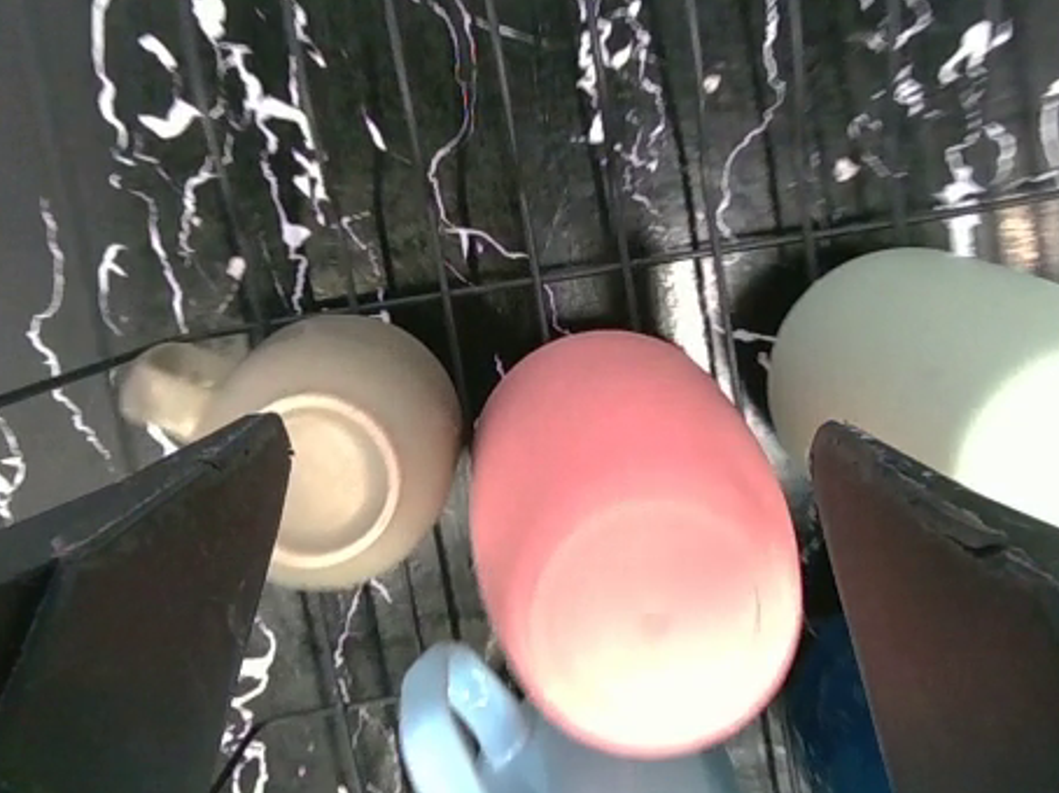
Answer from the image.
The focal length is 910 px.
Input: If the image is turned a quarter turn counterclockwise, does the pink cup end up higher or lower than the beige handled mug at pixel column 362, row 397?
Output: Higher
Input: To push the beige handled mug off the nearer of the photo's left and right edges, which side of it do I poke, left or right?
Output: Right
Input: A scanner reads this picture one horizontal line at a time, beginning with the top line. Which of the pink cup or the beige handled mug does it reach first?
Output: The beige handled mug
